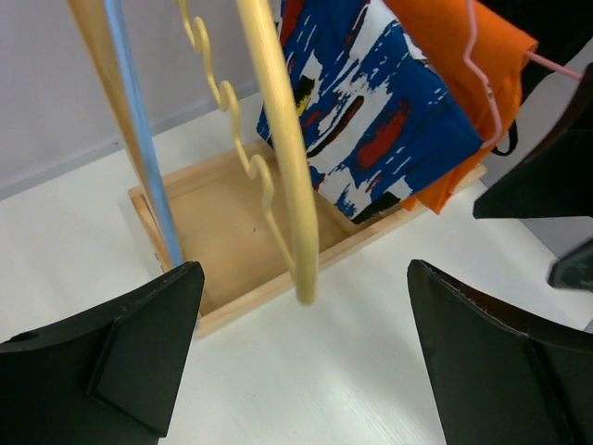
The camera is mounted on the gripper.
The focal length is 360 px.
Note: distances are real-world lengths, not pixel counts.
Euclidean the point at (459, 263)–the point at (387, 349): 204 mm.
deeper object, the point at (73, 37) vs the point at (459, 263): The point at (459, 263).
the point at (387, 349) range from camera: 538 mm.
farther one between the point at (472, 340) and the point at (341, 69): The point at (341, 69).
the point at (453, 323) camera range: 103 mm.
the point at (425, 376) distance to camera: 529 mm.
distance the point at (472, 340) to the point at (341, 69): 338 mm.
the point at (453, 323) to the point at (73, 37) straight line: 549 mm.
